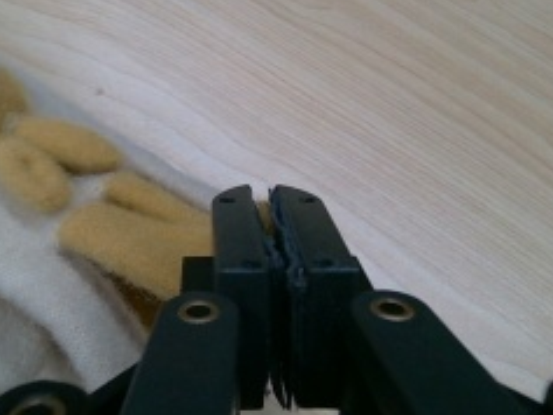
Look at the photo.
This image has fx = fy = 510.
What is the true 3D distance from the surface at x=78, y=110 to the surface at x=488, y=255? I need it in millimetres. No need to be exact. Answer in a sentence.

Measured point to point, the surface at x=78, y=110 and the surface at x=488, y=255 are 194 millimetres apart.

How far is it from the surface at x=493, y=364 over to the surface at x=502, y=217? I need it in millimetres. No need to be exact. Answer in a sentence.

The surface at x=493, y=364 and the surface at x=502, y=217 are 67 millimetres apart.

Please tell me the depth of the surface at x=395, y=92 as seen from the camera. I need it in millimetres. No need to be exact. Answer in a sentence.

The estimated depth of the surface at x=395, y=92 from the camera is 262 millimetres.

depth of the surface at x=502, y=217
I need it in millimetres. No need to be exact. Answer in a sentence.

The camera sees the surface at x=502, y=217 at a depth of 242 millimetres.

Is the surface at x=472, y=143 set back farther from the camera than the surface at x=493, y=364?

yes

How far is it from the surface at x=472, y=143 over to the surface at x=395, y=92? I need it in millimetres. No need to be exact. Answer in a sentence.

The surface at x=472, y=143 and the surface at x=395, y=92 sit about 44 millimetres from each other.

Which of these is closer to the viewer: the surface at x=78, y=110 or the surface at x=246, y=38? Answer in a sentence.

Depth-wise, of the surface at x=78, y=110 and the surface at x=246, y=38, the nearer is the surface at x=78, y=110.

